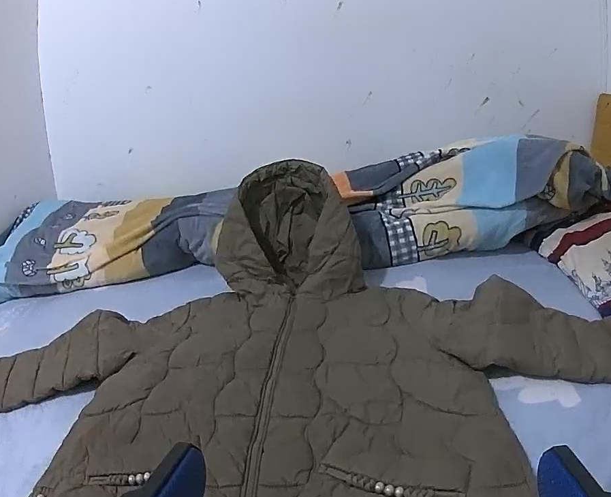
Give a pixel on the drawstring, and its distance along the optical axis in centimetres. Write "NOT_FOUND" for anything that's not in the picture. NOT_FOUND
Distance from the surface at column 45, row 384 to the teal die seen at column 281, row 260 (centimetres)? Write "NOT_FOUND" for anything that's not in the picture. NOT_FOUND
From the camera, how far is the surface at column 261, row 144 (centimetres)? 128.3 cm.
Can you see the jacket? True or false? True.
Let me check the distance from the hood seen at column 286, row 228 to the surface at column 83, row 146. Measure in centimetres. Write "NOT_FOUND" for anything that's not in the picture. 93.3 cm.
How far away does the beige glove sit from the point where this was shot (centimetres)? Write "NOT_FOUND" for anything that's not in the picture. NOT_FOUND
